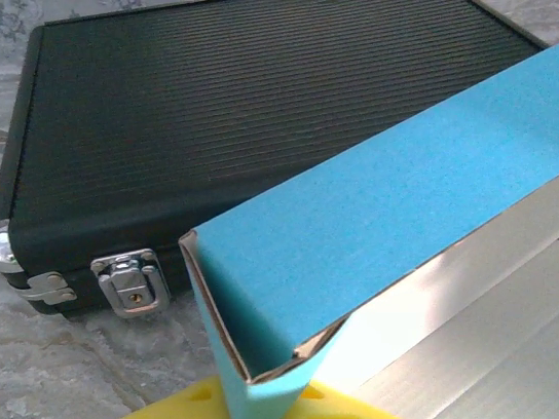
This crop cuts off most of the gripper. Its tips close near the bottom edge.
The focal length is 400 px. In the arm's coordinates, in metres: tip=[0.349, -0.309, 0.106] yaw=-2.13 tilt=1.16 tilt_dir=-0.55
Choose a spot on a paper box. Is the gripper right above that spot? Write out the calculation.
Paper box: pixel (447, 194)
Where the gripper would land: (254, 398)
Error right in the picture ≈ 0.035 m
Error up in the picture ≈ 0.020 m
Picture right, in the arm's axes = (cos(yaw), sin(yaw)) = (cos(-2.13), sin(-2.13)) = (-0.531, -0.848)
Picture up, in the arm's axes = (-sin(yaw), cos(yaw)) = (0.848, -0.531)
Move = error right × picture right + error up × picture up = 0.035 × (-0.531, -0.848) + 0.020 × (0.848, -0.531) = (-0.002, -0.040) m
New position = tip + move = (0.349, -0.309) + (-0.002, -0.040) = (0.347, -0.349) m
Length of the move = √((-0.002)² + (-0.040)²) = 0.040 m
Lined up (within 0.02 m)? 0.040 ≥ 0.02, so no
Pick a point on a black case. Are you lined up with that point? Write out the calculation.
Black case: pixel (159, 115)
Where the gripper would land: (254, 398)
Error right in the picture ≈ -0.047 m
Error up in the picture ≈ 0.144 m
Picture right, in the arm's axes = (cos(yaw), sin(yaw)) = (cos(-2.13), sin(-2.13)) = (-0.531, -0.848)
Picture up, in the arm's axes = (-sin(yaw), cos(yaw)) = (0.848, -0.531)
Move = error right × picture right + error up × picture up = -0.047 × (-0.531, -0.848) + 0.144 × (0.848, -0.531) = (0.147, -0.037) m
New position = tip + move = (0.349, -0.309) + (0.147, -0.037) = (0.496, -0.346) m
Length of the move = √(0.147² + (-0.037)²) = 0.152 m
Lined up (within 0.02 m)? 0.152 ≥ 0.02, so no
